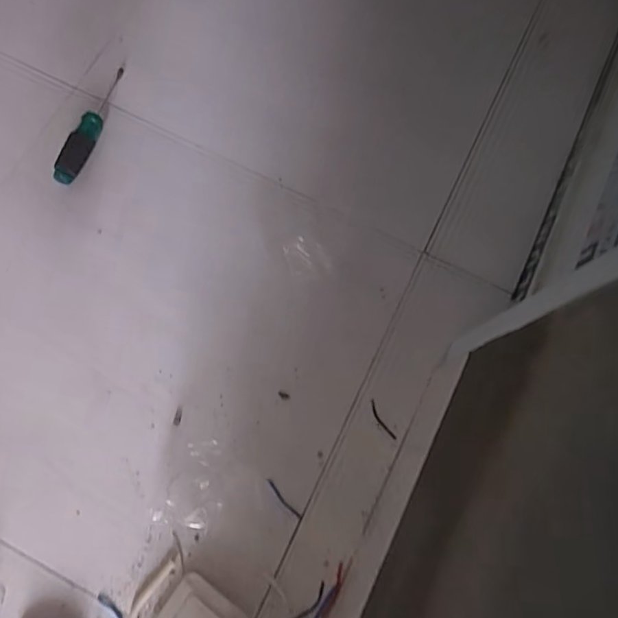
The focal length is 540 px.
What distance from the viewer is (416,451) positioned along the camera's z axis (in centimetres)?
58.4

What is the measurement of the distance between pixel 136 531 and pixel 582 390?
44.3 centimetres

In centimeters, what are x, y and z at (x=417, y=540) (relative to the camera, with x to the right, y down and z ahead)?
(8.5, 18.4, 44.3)

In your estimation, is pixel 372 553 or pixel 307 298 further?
pixel 307 298

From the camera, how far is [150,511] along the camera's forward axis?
0.550 metres

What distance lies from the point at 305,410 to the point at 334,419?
0.033 metres

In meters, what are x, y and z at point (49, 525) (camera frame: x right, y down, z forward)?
(-0.269, 0.224, 0.539)

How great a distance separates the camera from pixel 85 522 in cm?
54.2

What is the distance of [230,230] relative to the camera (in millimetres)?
634

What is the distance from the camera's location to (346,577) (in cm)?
55.7

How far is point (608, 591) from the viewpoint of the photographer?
214mm

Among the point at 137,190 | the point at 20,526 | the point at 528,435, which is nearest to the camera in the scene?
the point at 528,435

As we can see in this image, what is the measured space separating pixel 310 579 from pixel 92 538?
22.6 cm

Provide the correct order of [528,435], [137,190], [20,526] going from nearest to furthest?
[528,435] < [20,526] < [137,190]

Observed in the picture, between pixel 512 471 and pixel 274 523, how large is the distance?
12.10 inches

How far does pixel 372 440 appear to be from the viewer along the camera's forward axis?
1.964ft

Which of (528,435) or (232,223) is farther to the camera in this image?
(232,223)

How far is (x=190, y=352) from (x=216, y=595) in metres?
0.246

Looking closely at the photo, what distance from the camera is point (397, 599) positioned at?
1.367 ft

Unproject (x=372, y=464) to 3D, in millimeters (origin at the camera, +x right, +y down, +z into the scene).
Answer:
(67, 167, 592)

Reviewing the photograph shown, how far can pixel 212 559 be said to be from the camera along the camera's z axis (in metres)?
0.549

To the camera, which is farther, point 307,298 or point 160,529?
point 307,298

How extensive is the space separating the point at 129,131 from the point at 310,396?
0.402 meters
